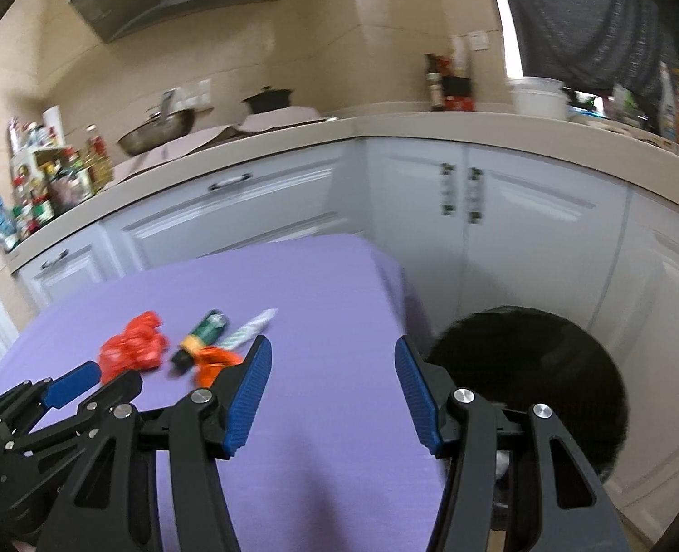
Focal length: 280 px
the surface at x=411, y=446 distance from viewpoint = 14.5 cm.
more distant of the surface at x=387, y=89 / the surface at x=411, y=363 = The surface at x=387, y=89.
closest between the surface at x=473, y=328 and the surface at x=421, y=154 = The surface at x=473, y=328.
the surface at x=465, y=59 camera distance = 76.0 cm.
distance camera to the surface at x=279, y=178 = 73.2 cm.
